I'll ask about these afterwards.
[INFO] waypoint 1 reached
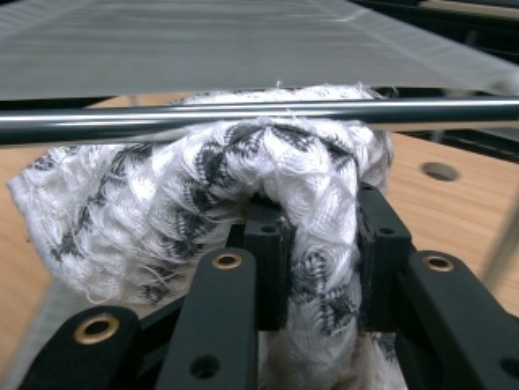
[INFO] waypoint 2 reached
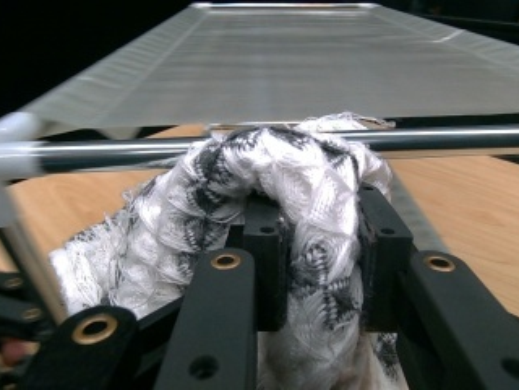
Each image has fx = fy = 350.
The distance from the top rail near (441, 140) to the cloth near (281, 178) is 6.7 centimetres.
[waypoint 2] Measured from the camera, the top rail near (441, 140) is 11.5 centimetres away.
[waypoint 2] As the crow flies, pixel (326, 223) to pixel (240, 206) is 2.3 centimetres.
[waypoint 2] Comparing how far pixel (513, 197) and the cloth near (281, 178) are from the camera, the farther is pixel (513, 197).
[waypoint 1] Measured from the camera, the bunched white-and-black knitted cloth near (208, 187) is 8.6 centimetres away.
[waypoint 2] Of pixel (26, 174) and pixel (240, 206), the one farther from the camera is pixel (26, 174).
